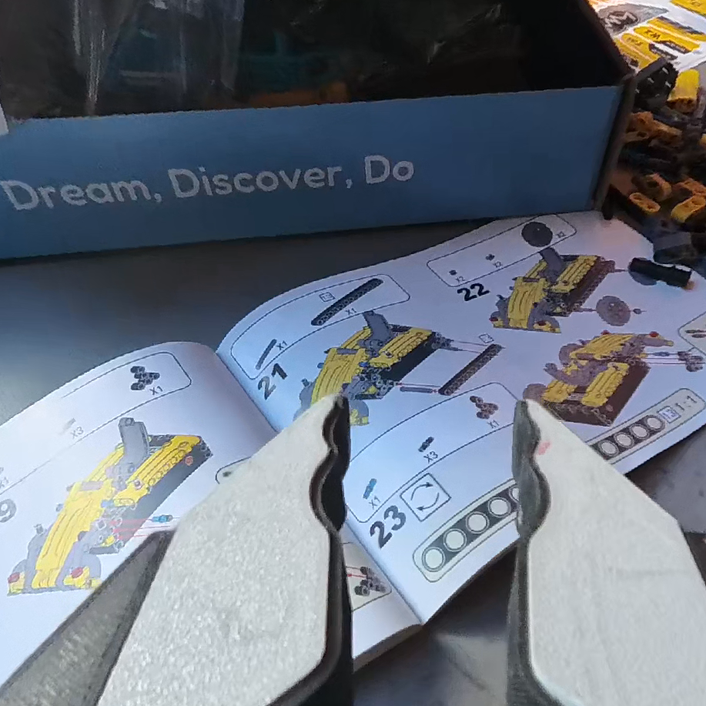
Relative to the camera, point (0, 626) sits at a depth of 16.8 cm.
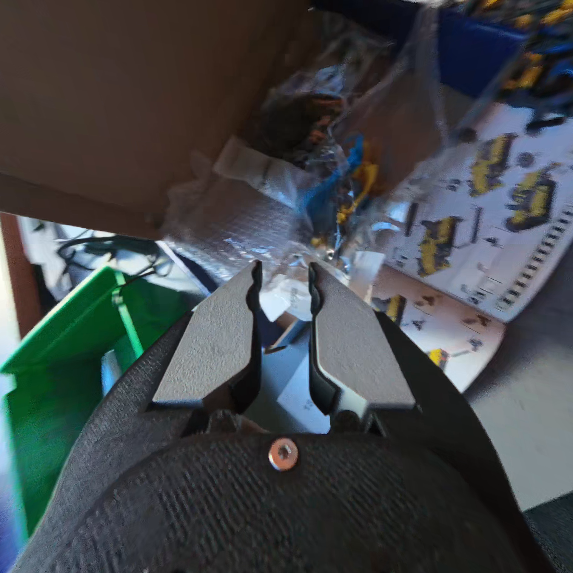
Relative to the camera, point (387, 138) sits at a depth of 25.2 cm.
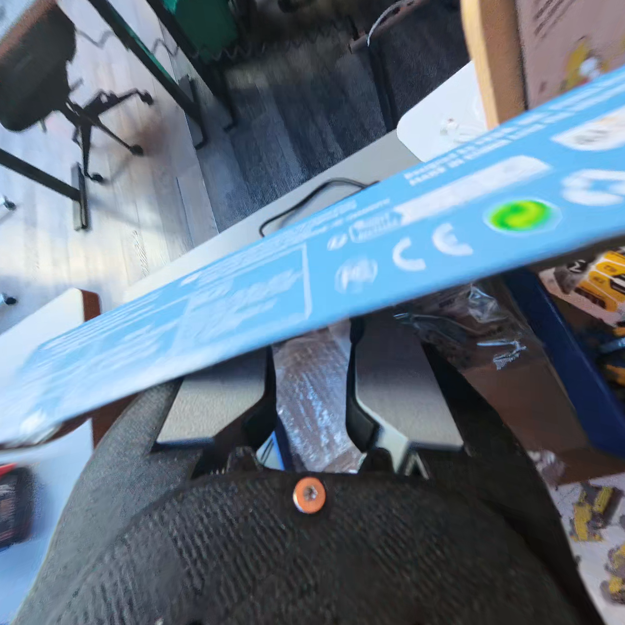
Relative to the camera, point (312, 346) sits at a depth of 34.9 cm.
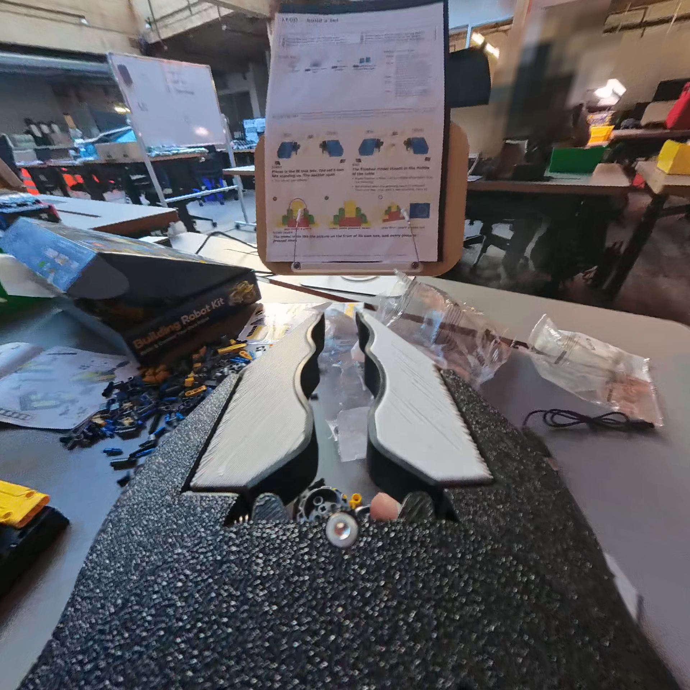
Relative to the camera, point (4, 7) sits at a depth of 438.5 cm.
